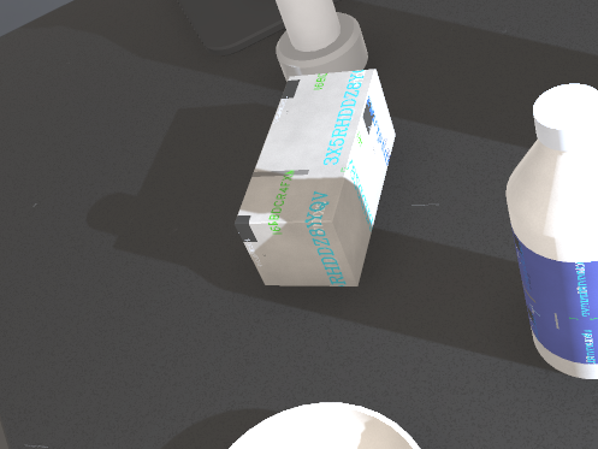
I'm checking: the bottle at [585, 238] further than 26 in from the camera? True or false?
False
I'm checking: the point at [560, 235] further than 10 in from the camera? True or false?
True
I'm checking: the box at [318, 181] further than 16 in from the camera? True or false?
True
I'm checking: the point at [12, 23] further than 20 in from the camera? True or false?
True
I'm checking: the point at [386, 116] further than 60 in from the camera? True or false?
False
I'm checking: the point at [323, 54] further than 57 in from the camera? True or false?
False
Which is closer to the camera if you compare the point at [569, 218] and the point at [312, 120]?
I'd say the point at [569, 218].
